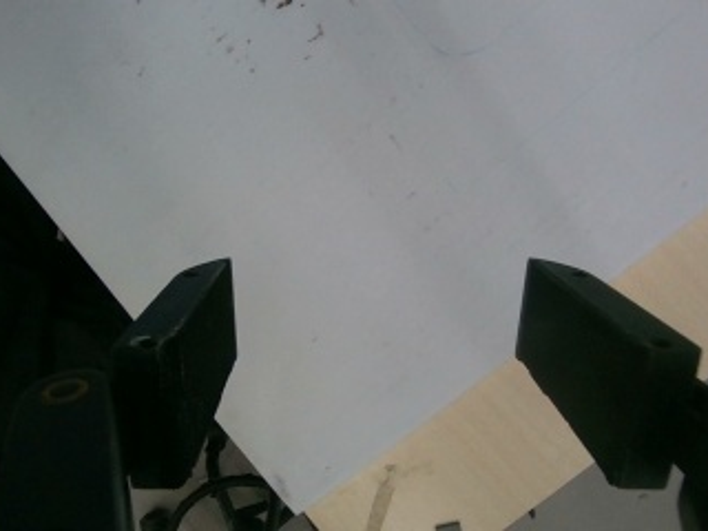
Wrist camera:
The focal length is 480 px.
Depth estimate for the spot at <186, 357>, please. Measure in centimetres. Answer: Its depth is about 7.5 centimetres.
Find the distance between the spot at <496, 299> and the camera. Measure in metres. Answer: Estimated at 0.366 metres.
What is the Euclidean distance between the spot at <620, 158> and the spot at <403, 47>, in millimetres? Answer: Approximately 180 millimetres.
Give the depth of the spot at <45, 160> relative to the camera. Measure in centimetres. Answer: Roughly 34.8 centimetres.
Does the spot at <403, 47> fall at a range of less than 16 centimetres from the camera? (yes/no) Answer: No
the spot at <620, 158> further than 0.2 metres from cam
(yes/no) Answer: Yes
